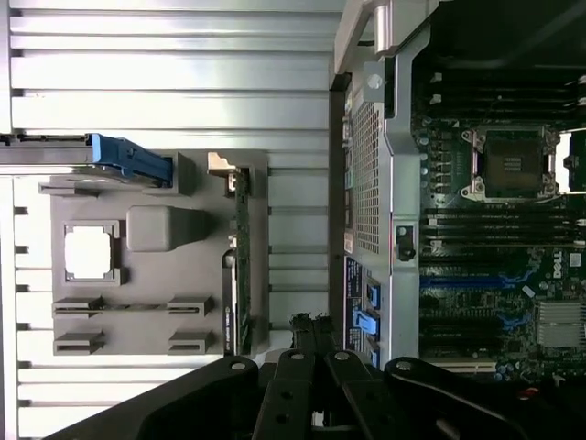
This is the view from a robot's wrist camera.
Query: Which is farther out, the point at (74, 41) or the point at (410, 202)?
(A) the point at (410, 202)
(B) the point at (74, 41)
Result: (B)
Query: In this picture, how far from the camera is the point at (83, 359)?
(A) 61.5 centimeters
(B) 22.6 centimeters
(C) 37.3 centimeters
Result: (C)
Query: Please report the distance between the lens and the point at (445, 34).
(A) 20.0 centimeters
(B) 13.9 centimeters
(C) 28.7 centimeters
(D) 41.1 centimeters
Result: (C)
Query: camera to the point at (341, 100) distance pls
(A) 16.2 centimeters
(B) 35.1 centimeters
Result: (B)
Query: how far away is the point at (569, 34) from the camera in this shot
(A) 28.7 centimeters
(B) 13.2 centimeters
Result: (A)
Query: How far away does the point at (385, 234) sit from the point where this was shot?
(A) 44.2 centimeters
(B) 10.2 centimeters
(C) 21.2 centimeters
(D) 91.9 centimeters
Result: (C)
Query: The point at (385, 234) to the point at (445, 34), how far?
(A) 1.9 centimeters
(B) 8.8 centimeters
(C) 4.1 centimeters
(D) 18.8 centimeters
Result: (D)
